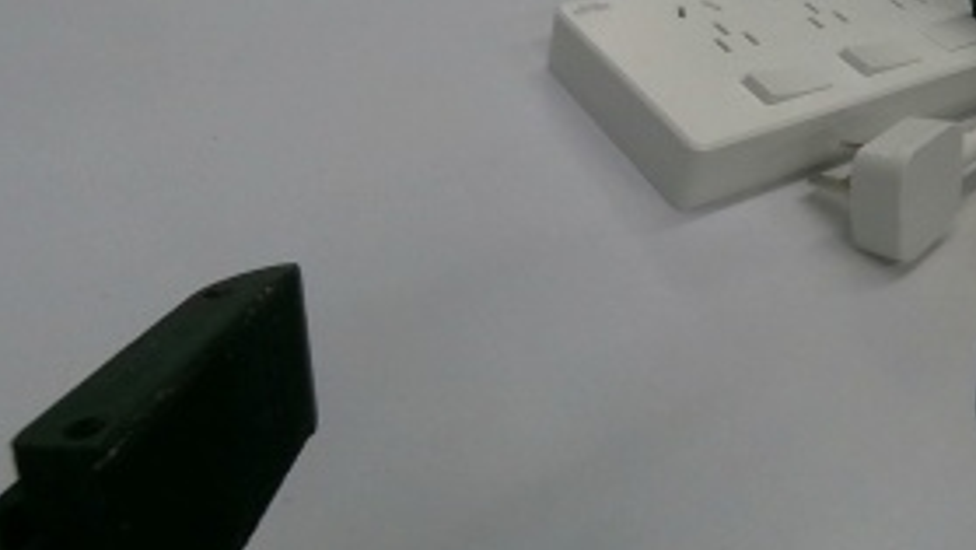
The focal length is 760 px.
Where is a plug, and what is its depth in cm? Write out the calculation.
Position in the image: (907, 162)
Edges: (907, 120), (907, 260)
Apparent span = 260 - 120 = 140 px
True span ~ 4.1 cm
Depth = focal length * true span / apparent span = 760 * 4.1 / 140 = 22.3 cm
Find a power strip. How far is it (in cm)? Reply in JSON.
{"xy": [743, 68], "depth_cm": 25.1}
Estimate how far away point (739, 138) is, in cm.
22.6
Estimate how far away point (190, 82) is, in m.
0.253
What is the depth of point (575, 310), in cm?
20.5
